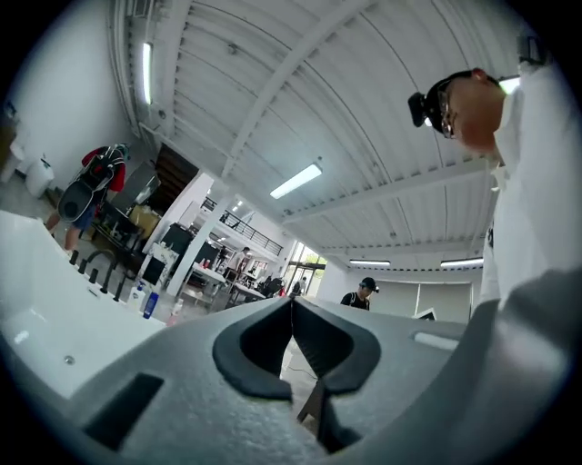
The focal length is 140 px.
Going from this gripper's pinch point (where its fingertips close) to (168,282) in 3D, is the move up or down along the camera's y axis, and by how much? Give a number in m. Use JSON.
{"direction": "down", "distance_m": 1.085}

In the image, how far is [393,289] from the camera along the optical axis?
13.449 ft

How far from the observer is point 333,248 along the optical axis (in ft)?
14.754

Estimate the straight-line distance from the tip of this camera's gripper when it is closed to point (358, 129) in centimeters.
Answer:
188.9

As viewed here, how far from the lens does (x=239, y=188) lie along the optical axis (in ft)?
10.752

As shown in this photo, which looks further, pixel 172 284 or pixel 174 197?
pixel 174 197

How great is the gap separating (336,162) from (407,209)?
1512 millimetres

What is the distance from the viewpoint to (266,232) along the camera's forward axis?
5.820 m

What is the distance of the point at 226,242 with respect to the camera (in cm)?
557.5

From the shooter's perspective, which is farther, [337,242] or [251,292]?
[337,242]

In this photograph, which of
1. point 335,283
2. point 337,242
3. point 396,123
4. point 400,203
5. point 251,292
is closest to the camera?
point 396,123

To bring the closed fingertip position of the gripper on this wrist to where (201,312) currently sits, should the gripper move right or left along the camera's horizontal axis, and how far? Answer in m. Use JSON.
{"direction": "left", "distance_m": 1.799}

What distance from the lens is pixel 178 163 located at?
114.56 inches

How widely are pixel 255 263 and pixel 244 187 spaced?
344.0cm

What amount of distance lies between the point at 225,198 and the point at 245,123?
6.330ft

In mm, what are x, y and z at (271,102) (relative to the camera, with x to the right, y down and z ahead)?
(-255, -1616, 1375)

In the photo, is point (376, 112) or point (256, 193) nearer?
point (376, 112)

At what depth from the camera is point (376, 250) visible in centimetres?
340.2

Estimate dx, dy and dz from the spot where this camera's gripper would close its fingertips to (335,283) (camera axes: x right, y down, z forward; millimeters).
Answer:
(1780, 2220, 5176)

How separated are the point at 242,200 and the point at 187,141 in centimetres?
201.7

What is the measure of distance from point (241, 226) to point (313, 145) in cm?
465.2

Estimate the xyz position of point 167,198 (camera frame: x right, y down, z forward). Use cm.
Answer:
(-379.3, -92.9, 333.3)

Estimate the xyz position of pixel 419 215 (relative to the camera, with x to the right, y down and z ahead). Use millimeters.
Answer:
(2287, -232, 1929)

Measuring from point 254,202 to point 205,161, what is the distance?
1.584 metres

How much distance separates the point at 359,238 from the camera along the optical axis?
3366 mm

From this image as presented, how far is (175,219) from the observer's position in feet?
10.085

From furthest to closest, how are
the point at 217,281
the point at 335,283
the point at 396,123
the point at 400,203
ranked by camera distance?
the point at 335,283 → the point at 217,281 → the point at 400,203 → the point at 396,123
